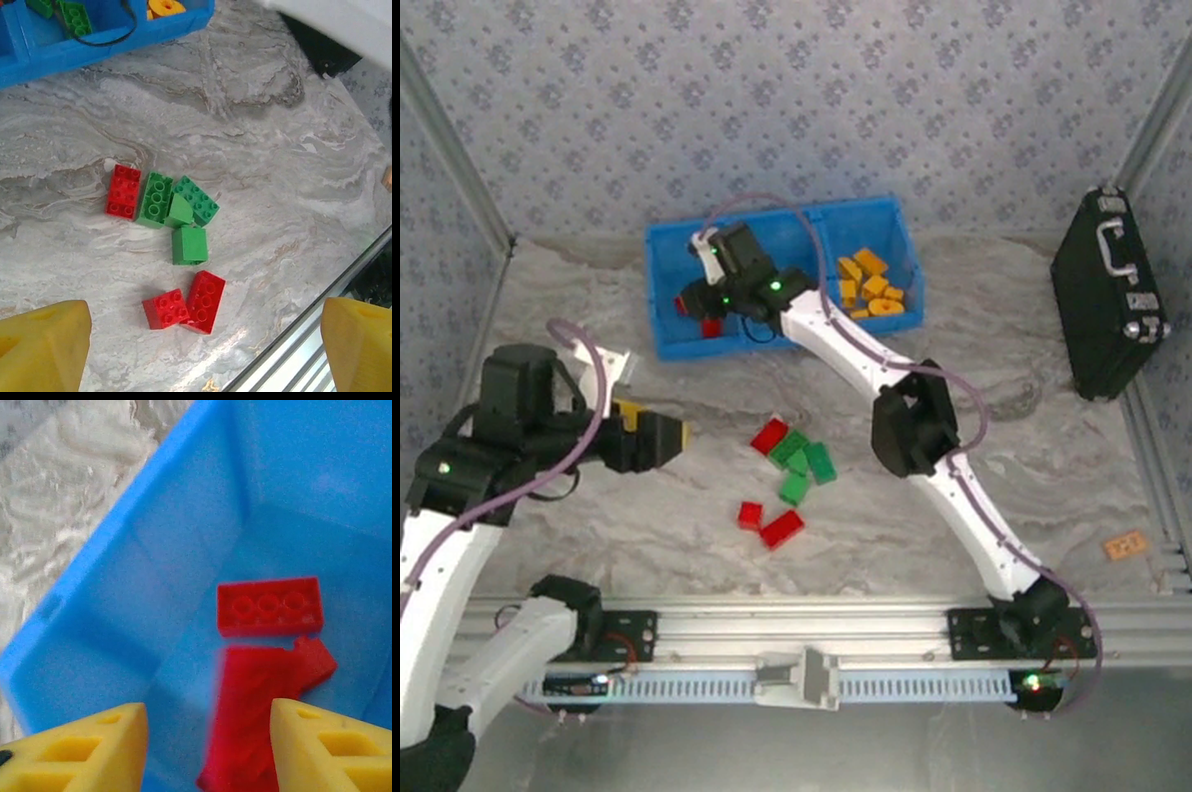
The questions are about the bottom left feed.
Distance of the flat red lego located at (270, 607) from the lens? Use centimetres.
The depth is 19.9 centimetres.
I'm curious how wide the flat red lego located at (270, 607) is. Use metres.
0.035 metres, roughly.
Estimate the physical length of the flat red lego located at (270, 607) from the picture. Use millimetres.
Estimated 64 millimetres.
